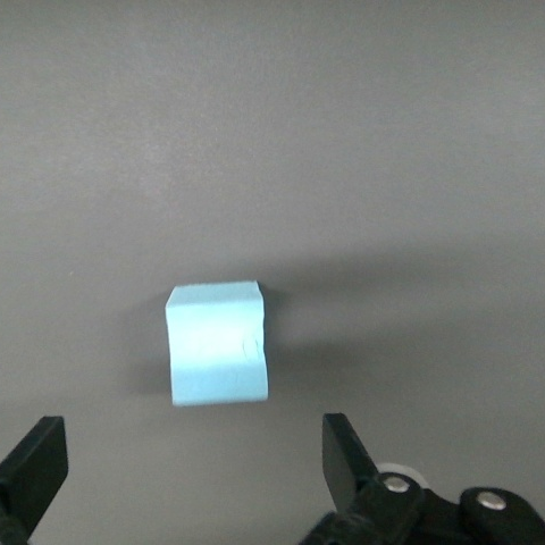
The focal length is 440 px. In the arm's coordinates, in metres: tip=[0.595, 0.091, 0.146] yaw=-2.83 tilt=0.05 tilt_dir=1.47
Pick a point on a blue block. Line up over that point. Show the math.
Blue block: at (214, 318)
Where the gripper would land: (209, 364)
Error right in the picture ~ 0.003 m
Error up in the picture ~ 0.026 m
Picture right, in the arm's axes = (cos(yaw), sin(yaw)) = (cos(-2.83), sin(-2.83)) = (-0.952, -0.307)
Picture up, in the arm's axes = (-sin(yaw), cos(yaw)) = (0.307, -0.952)
Move = error right * picture right + error up * picture up = 0.003 * (-0.952, -0.307) + 0.026 * (0.307, -0.952) = (0.005, -0.026) m
New position = tip + move = (0.595, 0.091) + (0.005, -0.026) = (0.600, 0.065) m
Distance to move = sqrt(0.005**2 + (-0.026)**2) = 0.026 m
Already lined up (within 0.02 m)? 0.026 >= 0.02, so no
